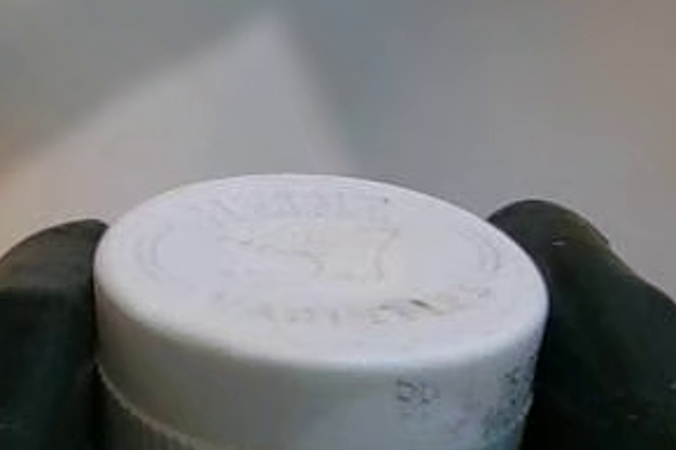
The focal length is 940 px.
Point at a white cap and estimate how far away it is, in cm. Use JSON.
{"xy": [318, 339], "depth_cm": 6.6}
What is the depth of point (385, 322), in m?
0.068
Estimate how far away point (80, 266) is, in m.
0.082
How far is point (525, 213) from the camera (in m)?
0.091
